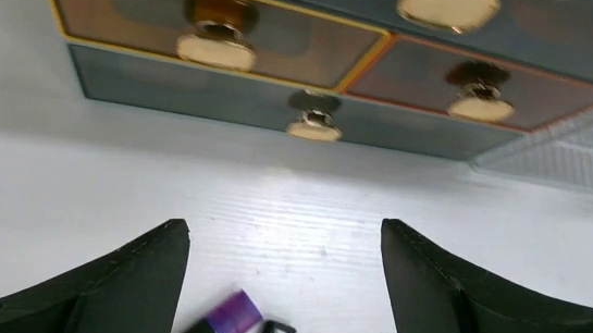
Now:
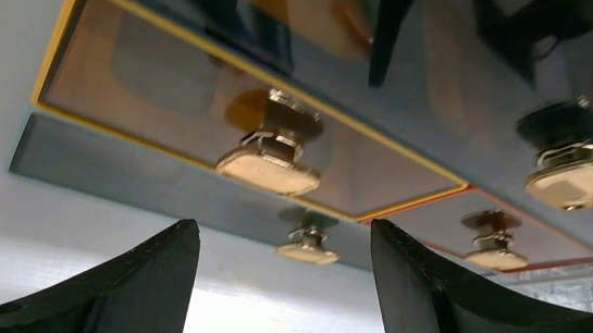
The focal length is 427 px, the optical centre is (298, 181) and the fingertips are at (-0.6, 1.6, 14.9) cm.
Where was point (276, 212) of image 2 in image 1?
[285, 100]
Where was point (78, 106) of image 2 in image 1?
[94, 33]
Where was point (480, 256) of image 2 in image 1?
[460, 106]
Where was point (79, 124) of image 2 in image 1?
[101, 46]
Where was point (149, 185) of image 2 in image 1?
[187, 95]
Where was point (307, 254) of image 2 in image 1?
[313, 131]
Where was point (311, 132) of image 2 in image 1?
[248, 16]
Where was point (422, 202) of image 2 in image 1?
[373, 60]
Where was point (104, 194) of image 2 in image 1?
[158, 107]
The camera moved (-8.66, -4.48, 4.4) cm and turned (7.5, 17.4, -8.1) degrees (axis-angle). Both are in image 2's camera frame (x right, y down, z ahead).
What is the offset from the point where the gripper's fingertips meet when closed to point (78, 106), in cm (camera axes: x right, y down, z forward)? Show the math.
Same point in image 1: (94, 33)
Lens distortion: small
Without the rotation = (94, 33) rotated by (-7.5, -17.4, 8.1) degrees = (-58, 28)
Parallax in x = -58 − 78 = -136 px
Pixels from centre = -58 − 298 = -356 px
Depth = (focal length × move right − pixels from centre × move ahead) ÷ parallax = (427 × (-8.66) − (-356) × 4.4) ÷ (-136) = (-3697.82 − (-1566.4)) ÷ (-136) = -2131.42 ÷ (-136) = 15.7 cm
Right of the camera = (x − centre x) × depth ÷ focal length = (78 − 298) × 15.7 ÷ 427 = -8.1 cm
Down from the camera = (y − centre y) × depth ÷ focal length = (106 − 181) × 15.7 ÷ 427 = -2.8 cm
From the fingertips = (right, down, depth) − fingertips = (-8.1, -2.8, 15.7) − (-0.6, 1.6, 14.9) = (-7.5, -4.4, 0.8) cm
Is that point where the fingertips would close? no
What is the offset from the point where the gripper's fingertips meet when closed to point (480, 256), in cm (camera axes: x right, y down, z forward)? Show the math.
Same point in image 1: (460, 106)
Lens distortion: small
Without the rotation = (460, 106) rotated by (-7.5, -17.4, 8.1) degrees = (327, 179)
Parallax in x = 327 − 480 = -153 px
Pixels from centre = 327 − 298 = 29 px
Depth = (focal length × move right − pixels from centre × move ahead) ÷ parallax = (427 × (-8.66) − 29 × 4.4) ÷ (-153) = (-3697.82 − 127.6) ÷ (-153) = -3825.42 ÷ (-153) = 25.0 cm
Right of the camera = (x − centre x) × depth ÷ focal length = (480 − 298) × 25.0 ÷ 427 = 10.7 cm
Down from the camera = (y − centre y) × depth ÷ focal length = (256 − 181) × 25.0 ÷ 427 = 4.4 cm
From the fingertips = (right, down, depth) − fingertips = (10.7, 4.4, 25.0) − (-0.6, 1.6, 14.9) = (11.3, 2.8, 10.1) cm
Is that point where the fingertips would close? no
